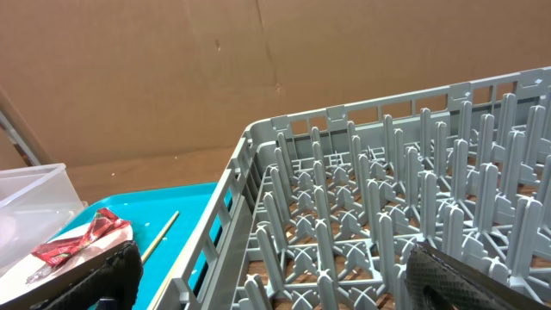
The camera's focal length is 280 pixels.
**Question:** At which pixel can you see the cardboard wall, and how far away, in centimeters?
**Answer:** (172, 77), 63 centimetres

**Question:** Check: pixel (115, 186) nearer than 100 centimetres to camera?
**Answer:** yes

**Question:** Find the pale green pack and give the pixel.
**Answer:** I can't see the pale green pack here.

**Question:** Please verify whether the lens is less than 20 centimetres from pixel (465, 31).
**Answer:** no

